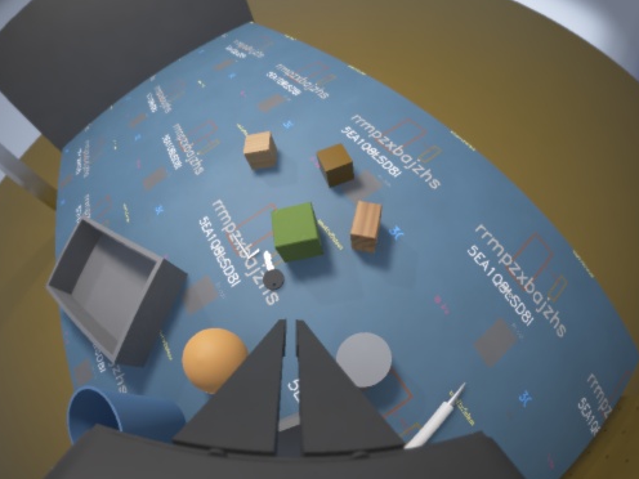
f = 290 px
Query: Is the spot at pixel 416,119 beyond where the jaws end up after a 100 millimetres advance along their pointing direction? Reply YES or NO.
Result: YES
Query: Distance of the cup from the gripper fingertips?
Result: 169 millimetres, roughly.
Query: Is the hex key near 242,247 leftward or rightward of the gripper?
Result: Going by the photo, left.
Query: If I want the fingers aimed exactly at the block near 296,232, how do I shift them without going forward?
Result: It needs 5 millimetres right and 48 millimetres up.
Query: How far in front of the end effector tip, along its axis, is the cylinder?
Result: 47 millimetres ahead.
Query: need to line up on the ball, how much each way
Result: Approximately 68 millimetres left and 56 millimetres down.
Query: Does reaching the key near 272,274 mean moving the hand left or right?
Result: That's left.
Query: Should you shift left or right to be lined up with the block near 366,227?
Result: The answer is right.
